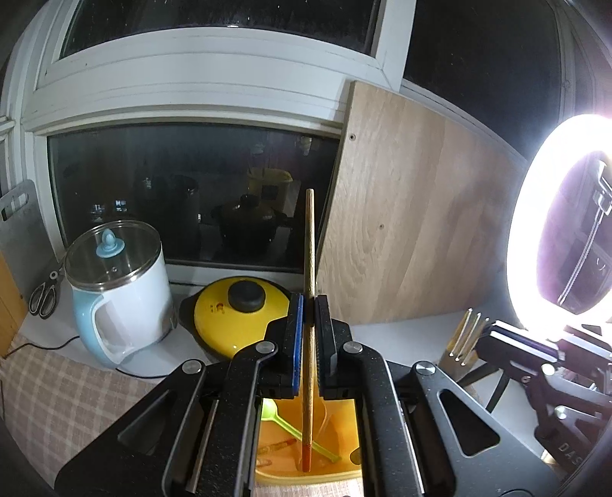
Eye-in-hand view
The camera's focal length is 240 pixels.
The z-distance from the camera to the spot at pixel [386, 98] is 272 millimetres.
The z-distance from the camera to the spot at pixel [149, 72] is 205 millimetres.
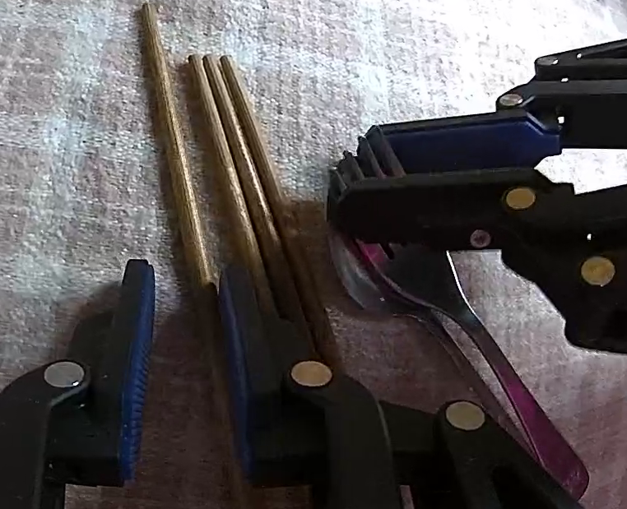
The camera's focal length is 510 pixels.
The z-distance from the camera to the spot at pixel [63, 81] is 123 millimetres.
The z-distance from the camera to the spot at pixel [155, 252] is 128 millimetres.
